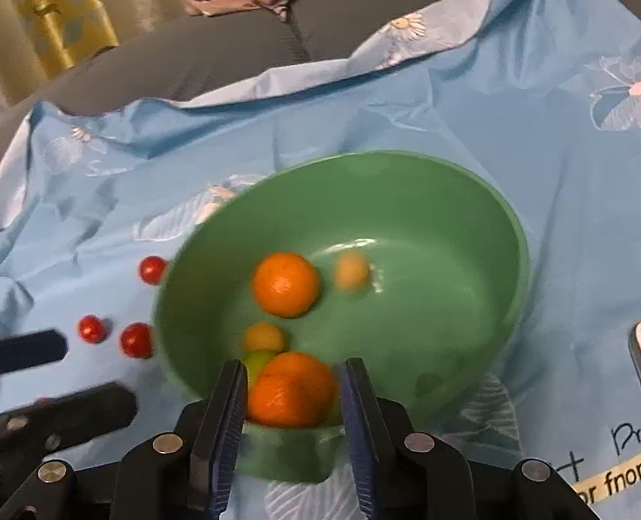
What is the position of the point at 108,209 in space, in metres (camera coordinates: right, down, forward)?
(-0.289, -0.071, 0.477)

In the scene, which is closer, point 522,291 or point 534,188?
point 522,291

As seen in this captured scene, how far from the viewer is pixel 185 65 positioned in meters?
0.567

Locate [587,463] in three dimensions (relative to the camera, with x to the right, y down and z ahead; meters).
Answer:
(0.144, 0.105, 0.152)

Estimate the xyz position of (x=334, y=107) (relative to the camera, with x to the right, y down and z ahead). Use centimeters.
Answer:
(2.1, -21.6, 53.0)

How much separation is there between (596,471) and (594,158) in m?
0.334

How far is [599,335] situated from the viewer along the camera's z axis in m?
0.207

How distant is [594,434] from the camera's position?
162 millimetres

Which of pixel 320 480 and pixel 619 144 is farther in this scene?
pixel 619 144

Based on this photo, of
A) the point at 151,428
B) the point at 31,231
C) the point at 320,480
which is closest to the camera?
the point at 320,480

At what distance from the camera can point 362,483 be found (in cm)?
7.6

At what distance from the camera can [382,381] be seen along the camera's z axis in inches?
8.72

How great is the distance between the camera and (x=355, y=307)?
0.267 m

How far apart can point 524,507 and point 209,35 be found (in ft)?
2.295

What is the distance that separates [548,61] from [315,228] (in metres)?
0.481

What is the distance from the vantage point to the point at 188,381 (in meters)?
0.178

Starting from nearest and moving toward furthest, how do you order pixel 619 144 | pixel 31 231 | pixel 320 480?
1. pixel 320 480
2. pixel 619 144
3. pixel 31 231

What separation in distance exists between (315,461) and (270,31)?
635 millimetres

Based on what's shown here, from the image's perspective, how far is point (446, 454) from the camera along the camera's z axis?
0.073m

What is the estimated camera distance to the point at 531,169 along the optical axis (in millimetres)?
345

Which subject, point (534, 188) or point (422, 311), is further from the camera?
point (534, 188)

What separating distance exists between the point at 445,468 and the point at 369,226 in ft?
0.762

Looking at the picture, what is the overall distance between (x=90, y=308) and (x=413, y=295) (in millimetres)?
308
